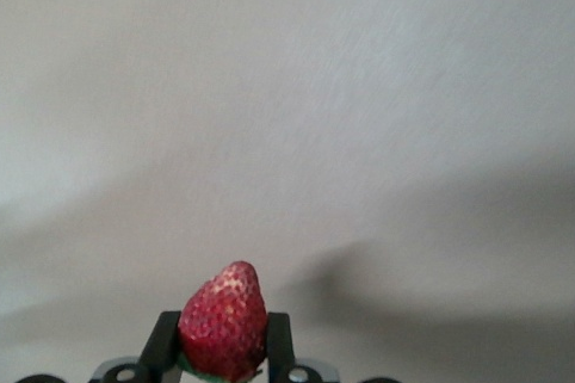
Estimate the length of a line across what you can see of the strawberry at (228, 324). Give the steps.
Physical size ≈ 2.8 cm
Edge pixels: (178, 324), (266, 324)
Size in pixels = 266 − 178 = 88 px
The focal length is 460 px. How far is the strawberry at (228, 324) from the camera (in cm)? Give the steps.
Depth = focal length × physical size ÷ size in pixels = 460 × 2.8 ÷ 88 = 14.6 cm
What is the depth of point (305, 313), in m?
0.202
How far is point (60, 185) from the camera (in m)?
0.269
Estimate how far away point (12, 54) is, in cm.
27.7
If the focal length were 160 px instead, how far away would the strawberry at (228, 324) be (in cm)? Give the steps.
Depth = focal length × physical size ÷ size in pixels = 160 × 2.8 ÷ 88 = 5.1 cm
